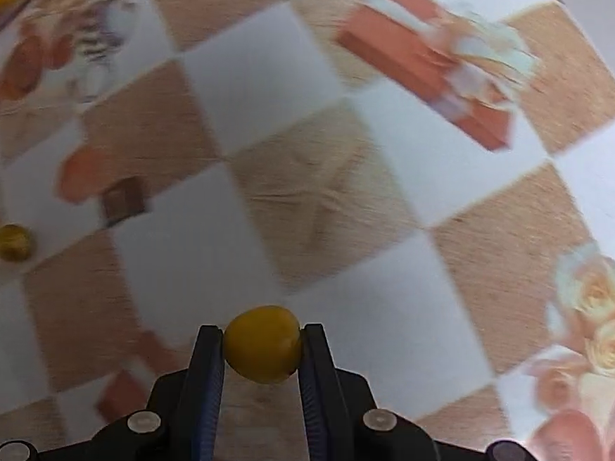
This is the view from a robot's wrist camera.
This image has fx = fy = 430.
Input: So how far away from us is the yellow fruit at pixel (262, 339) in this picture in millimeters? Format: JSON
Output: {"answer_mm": 108}
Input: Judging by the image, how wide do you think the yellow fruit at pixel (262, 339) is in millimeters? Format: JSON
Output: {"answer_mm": 20}
